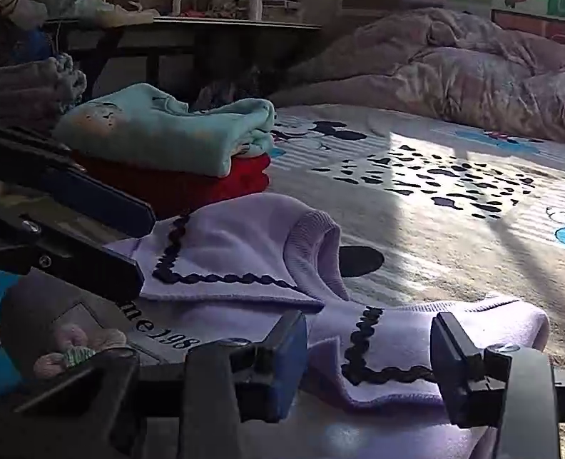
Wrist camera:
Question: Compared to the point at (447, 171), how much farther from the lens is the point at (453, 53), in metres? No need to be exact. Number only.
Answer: 0.6

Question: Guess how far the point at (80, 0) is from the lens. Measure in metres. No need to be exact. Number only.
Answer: 1.4

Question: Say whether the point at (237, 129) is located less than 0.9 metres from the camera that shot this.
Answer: Yes.

